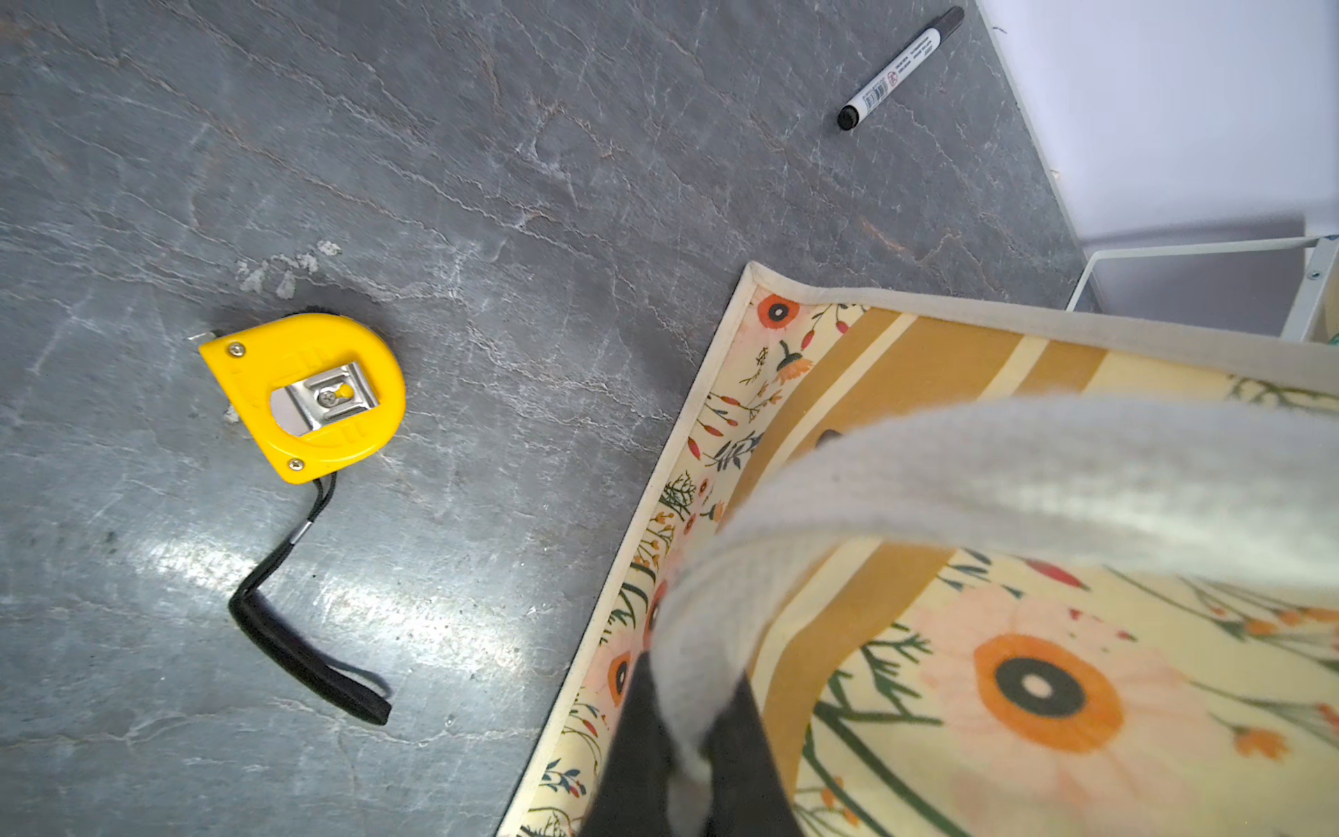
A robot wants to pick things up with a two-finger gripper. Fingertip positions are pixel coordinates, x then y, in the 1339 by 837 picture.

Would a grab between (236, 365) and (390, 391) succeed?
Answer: No

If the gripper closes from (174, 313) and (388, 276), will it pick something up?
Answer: No

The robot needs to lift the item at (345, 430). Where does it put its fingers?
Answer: [[222, 428], [425, 352]]

